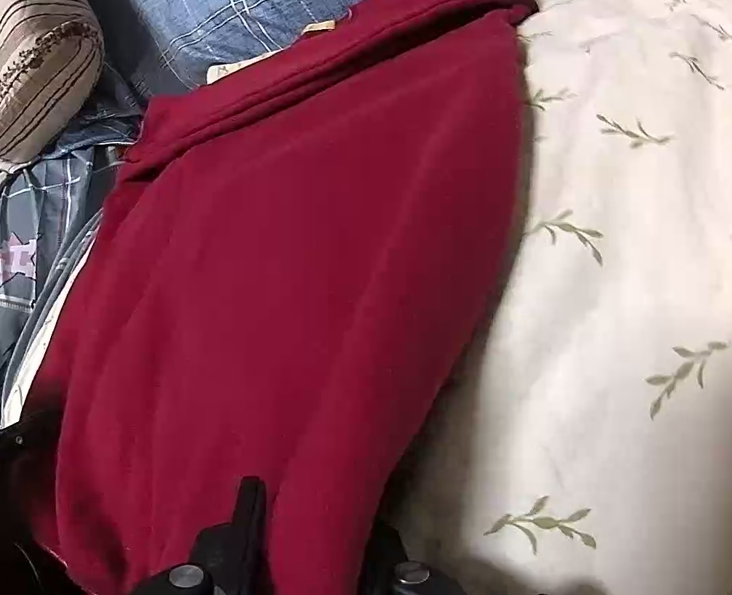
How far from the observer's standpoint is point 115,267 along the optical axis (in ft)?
0.79

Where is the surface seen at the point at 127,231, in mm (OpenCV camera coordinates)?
(-158, -50, 269)

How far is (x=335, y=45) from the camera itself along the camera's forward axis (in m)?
0.27

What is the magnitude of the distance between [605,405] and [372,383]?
0.06 metres

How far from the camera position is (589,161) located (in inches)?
4.85

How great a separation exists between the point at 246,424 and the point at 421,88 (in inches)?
6.24

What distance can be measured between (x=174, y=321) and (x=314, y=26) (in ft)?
1.20

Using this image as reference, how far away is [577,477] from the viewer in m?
0.09

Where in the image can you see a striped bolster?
(29, 7)

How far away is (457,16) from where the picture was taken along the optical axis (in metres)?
0.22

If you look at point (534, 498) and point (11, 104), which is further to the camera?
point (11, 104)

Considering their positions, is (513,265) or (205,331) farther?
(205,331)

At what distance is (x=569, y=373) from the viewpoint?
0.319ft

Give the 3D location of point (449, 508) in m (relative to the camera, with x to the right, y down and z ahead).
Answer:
(0.021, 0.049, 0.096)

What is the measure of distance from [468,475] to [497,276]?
0.176 ft

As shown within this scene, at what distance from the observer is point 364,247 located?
142mm

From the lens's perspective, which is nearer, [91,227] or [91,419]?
[91,419]

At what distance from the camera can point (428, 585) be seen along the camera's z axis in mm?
72
